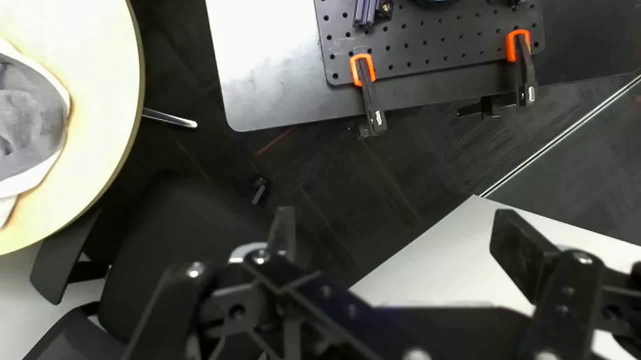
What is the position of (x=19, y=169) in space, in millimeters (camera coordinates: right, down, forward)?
(-494, -20, 599)

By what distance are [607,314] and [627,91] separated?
1.726 meters

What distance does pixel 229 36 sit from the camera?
47.8cm

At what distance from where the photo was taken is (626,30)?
1.699 ft

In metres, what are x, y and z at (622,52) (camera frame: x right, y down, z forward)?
(0.424, -0.183, 0.522)

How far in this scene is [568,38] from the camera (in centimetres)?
51.3

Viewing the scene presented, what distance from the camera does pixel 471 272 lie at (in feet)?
3.136

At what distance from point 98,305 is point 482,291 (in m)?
1.052

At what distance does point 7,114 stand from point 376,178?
3.574 feet

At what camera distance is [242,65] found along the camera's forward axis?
0.484 metres

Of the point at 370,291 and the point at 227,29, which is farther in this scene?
the point at 370,291

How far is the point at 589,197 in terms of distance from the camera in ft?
4.739

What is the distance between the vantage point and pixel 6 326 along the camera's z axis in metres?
0.997

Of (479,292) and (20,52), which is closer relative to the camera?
(20,52)

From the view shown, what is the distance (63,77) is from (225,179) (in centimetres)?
81.0

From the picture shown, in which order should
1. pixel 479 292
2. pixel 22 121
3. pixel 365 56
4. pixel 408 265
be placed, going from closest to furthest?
pixel 365 56 → pixel 22 121 → pixel 479 292 → pixel 408 265

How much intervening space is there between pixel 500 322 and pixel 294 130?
51.85 inches

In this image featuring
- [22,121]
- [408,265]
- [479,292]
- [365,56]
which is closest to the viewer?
[365,56]

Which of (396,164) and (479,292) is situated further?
(396,164)

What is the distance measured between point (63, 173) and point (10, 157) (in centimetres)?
7.3

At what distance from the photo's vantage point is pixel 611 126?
1418 millimetres

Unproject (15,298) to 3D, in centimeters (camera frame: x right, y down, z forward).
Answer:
(-89.8, 34.2, 107.3)

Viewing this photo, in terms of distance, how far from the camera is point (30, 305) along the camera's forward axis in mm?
1085
